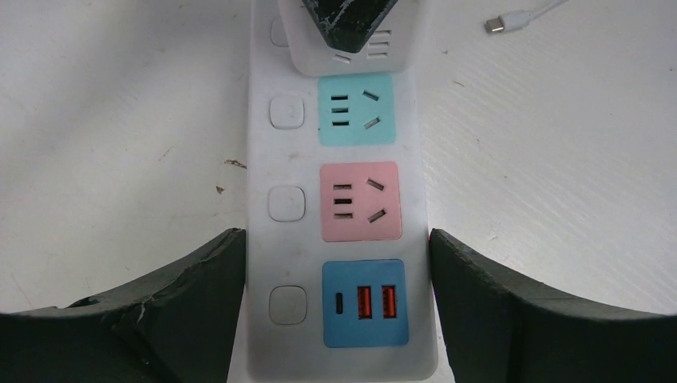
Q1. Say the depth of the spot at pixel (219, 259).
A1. 4.4 in.

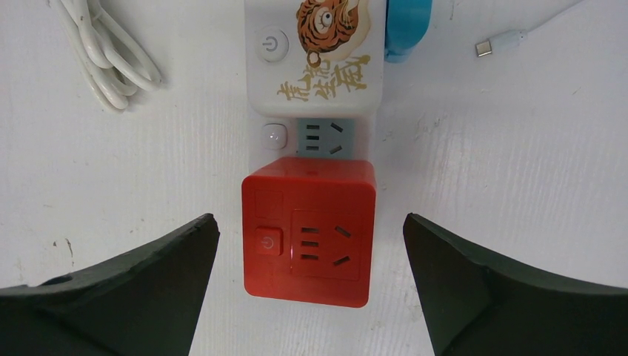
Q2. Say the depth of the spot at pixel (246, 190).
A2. 5.5 in.

